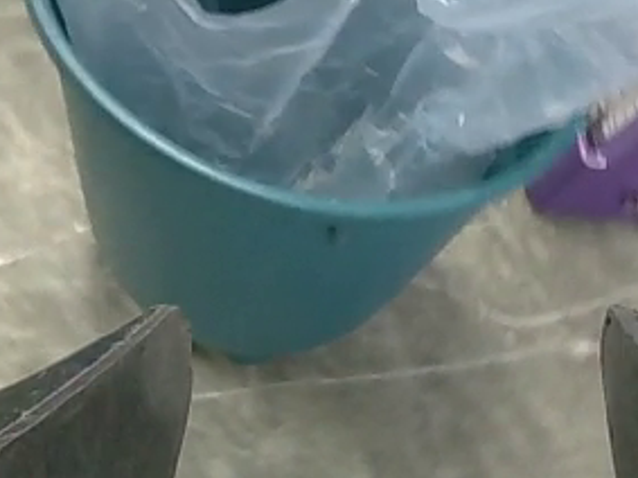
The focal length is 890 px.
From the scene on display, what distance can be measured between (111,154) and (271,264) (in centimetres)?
7.6

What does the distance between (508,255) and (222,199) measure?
35.2 cm

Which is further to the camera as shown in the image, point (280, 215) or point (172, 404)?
point (280, 215)

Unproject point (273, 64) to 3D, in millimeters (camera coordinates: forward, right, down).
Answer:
(318, -15, -62)

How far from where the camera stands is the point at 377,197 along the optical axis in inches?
13.71

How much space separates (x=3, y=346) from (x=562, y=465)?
0.353m

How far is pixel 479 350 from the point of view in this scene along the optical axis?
0.590 meters

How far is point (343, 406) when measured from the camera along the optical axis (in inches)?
22.03

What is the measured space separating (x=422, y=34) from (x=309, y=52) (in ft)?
0.139

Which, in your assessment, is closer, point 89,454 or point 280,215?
point 89,454

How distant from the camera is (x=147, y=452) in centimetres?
13.3

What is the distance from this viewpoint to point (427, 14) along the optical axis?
0.995ft

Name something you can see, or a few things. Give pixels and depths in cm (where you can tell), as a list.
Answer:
- bag (364, 1)
- bin (228, 226): 33.5 cm

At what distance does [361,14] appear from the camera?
319mm

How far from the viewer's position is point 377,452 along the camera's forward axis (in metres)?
0.552

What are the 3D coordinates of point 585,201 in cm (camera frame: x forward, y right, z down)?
(62.8, 19.4, -2.7)

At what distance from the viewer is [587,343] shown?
23.82 inches

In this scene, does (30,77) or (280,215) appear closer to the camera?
(280,215)
